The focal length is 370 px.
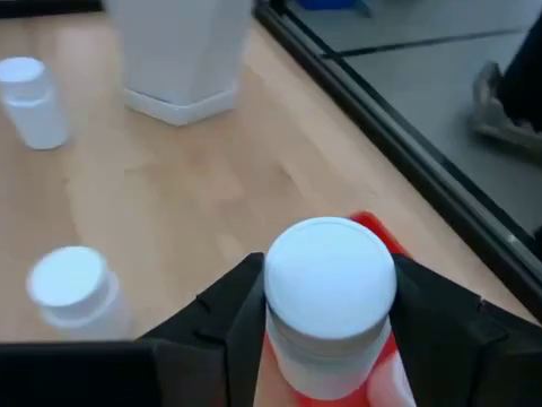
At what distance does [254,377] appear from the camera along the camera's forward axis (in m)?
0.09

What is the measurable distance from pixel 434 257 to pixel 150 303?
0.24 m

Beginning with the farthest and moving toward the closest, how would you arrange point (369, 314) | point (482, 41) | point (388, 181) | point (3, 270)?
point (482, 41), point (388, 181), point (3, 270), point (369, 314)

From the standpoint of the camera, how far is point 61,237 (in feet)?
0.94

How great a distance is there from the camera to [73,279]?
0.639 feet

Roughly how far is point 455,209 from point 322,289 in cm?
29.0

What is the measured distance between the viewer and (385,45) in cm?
229.1

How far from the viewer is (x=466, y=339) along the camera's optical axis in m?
0.06

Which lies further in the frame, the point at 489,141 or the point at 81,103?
the point at 489,141

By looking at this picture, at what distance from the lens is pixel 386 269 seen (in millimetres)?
92

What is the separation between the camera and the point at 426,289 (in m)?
0.07

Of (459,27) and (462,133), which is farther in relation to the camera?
(459,27)

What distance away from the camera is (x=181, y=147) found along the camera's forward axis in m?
0.36

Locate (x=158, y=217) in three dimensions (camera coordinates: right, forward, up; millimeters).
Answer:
(-93, 310, -12)

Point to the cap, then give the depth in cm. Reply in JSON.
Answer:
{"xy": [329, 269], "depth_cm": 9.3}

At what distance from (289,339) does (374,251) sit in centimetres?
3.2

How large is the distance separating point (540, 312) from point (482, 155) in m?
1.68

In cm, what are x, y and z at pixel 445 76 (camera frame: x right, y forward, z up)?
(105.0, 214.6, 76.4)
